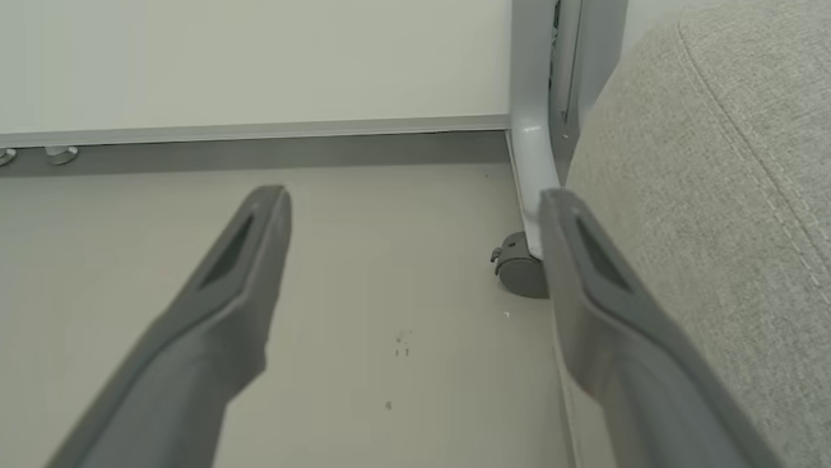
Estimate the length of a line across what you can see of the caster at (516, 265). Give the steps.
Actual span ≈ 5.8 cm
Opposite edges: (503, 242), (534, 297)
Span in the image = √((534 − 503)² + (297 − 242)²) = 63 px
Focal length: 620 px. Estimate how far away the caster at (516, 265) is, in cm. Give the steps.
Distance = focal length × actual span / span in the image = 620 × 5.8 / 63 = 57.1 cm
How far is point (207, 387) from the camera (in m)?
0.077
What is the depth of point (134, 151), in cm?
82.0
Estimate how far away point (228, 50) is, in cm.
65.2
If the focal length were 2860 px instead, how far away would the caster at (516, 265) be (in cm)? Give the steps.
Distance = focal length × actual span / span in the image = 2860 × 5.8 / 63 = 263.3 cm
